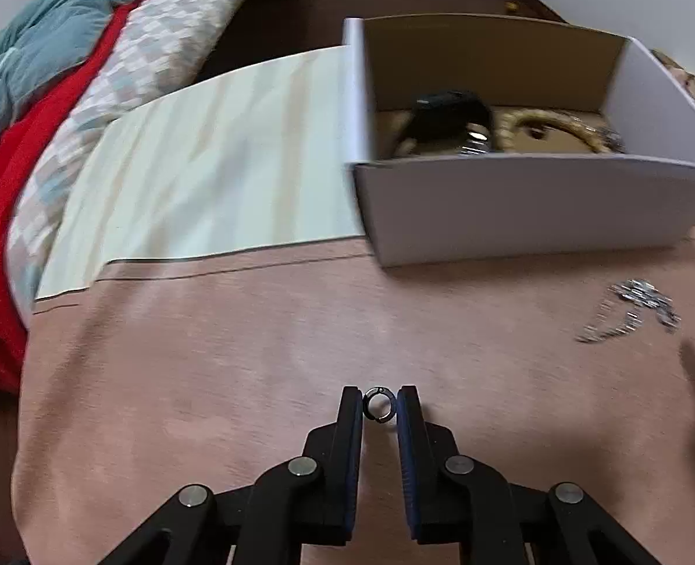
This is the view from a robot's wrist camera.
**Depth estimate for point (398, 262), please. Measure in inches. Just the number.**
6.4

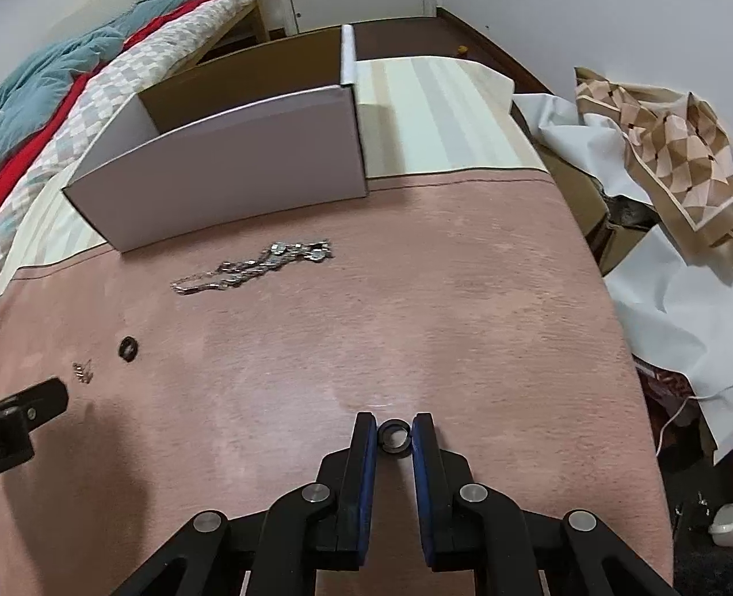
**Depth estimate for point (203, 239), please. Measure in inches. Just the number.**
7.7

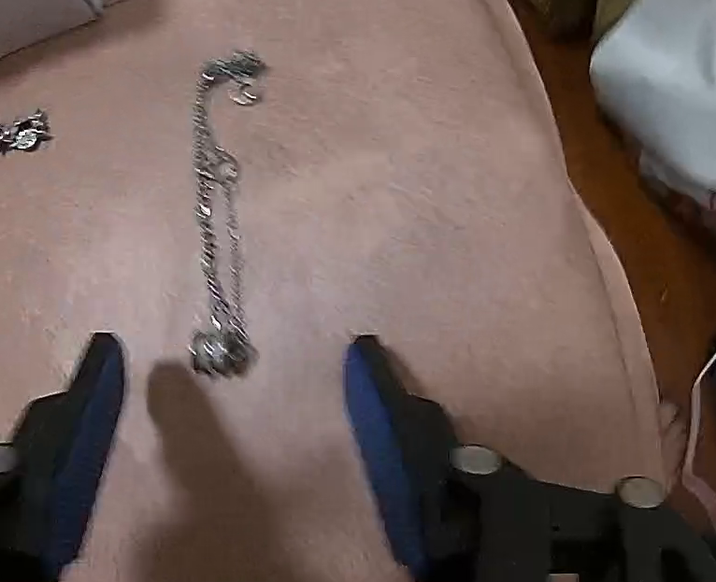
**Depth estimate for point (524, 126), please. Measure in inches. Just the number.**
5.7

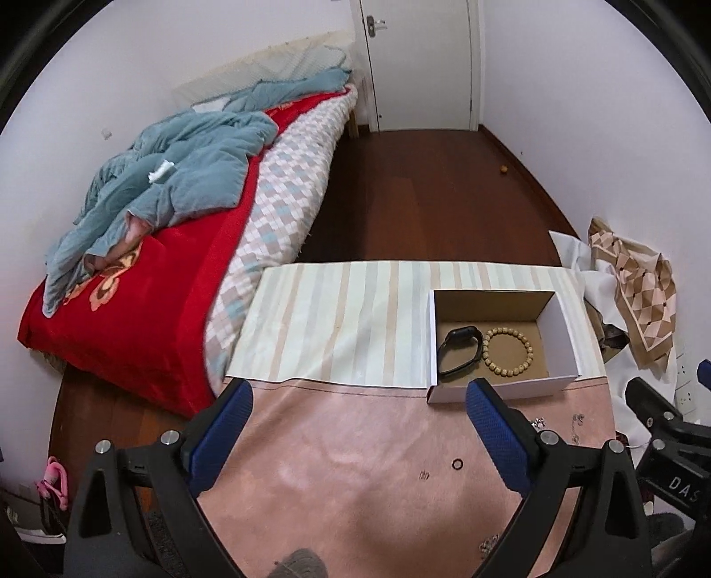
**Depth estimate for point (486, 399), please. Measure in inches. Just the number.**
3.5

